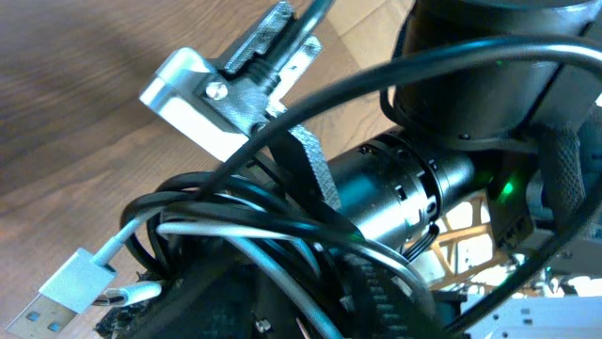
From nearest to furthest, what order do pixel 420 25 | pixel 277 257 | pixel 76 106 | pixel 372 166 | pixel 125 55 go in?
pixel 277 257, pixel 420 25, pixel 372 166, pixel 76 106, pixel 125 55

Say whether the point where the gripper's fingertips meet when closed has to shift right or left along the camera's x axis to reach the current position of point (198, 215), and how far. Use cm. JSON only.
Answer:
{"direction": "left", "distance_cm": 2.9}

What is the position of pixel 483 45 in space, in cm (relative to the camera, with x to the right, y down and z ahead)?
(3.9, -2.7, 6.5)

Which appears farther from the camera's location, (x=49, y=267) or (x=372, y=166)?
(x=49, y=267)

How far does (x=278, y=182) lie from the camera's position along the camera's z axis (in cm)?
12.4

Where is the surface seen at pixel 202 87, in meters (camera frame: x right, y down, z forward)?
(-0.030, -0.025, 0.091)

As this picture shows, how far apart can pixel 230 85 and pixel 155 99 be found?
22mm

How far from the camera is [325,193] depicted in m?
0.116

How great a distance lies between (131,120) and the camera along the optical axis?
12.96 inches

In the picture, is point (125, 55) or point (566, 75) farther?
point (125, 55)

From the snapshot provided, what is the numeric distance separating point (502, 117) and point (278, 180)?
0.087 meters

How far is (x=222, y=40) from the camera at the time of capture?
1.544ft

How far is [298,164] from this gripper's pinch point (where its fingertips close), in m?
0.040

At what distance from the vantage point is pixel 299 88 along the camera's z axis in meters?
0.576

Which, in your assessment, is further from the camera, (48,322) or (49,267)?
(49,267)

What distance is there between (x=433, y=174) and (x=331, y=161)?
4.8cm

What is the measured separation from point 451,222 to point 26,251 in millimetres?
2132

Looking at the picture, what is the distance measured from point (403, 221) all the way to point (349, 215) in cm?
2.8

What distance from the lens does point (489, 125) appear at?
4.53 inches

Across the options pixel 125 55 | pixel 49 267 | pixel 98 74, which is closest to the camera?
pixel 49 267

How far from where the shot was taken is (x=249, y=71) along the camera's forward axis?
95 millimetres

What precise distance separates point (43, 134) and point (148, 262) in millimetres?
233

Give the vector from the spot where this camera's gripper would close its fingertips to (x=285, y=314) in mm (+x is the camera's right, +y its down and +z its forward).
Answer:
(-6, 24, 25)

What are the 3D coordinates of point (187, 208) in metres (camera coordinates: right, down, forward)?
(-0.034, 0.011, 0.090)

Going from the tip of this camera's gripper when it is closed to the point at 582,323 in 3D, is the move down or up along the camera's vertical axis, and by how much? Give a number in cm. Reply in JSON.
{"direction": "down", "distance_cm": 11.2}

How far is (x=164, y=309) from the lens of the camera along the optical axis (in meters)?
0.065

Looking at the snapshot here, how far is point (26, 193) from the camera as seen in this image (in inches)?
9.76
